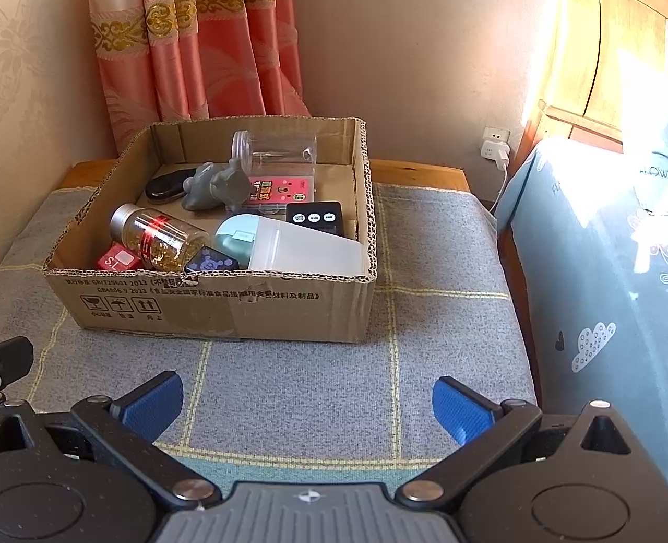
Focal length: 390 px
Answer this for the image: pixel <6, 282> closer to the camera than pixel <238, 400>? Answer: Nope.
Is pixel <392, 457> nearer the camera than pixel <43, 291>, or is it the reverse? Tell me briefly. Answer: For pixel <392, 457> versus pixel <43, 291>, closer to the camera is pixel <392, 457>.
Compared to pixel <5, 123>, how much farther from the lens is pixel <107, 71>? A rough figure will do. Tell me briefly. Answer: Pixel <107, 71> sits deeper in the scene than pixel <5, 123>, by 6 inches.
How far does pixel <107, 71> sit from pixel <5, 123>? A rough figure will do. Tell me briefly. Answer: The distance from pixel <5, 123> to pixel <107, 71> is 8 inches.
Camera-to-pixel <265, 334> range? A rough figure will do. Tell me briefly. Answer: The distance between the lens and pixel <265, 334> is 11 inches.
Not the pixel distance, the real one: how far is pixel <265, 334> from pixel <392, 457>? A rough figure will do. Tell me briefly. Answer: The actual distance between pixel <265, 334> and pixel <392, 457> is close to 5 inches.
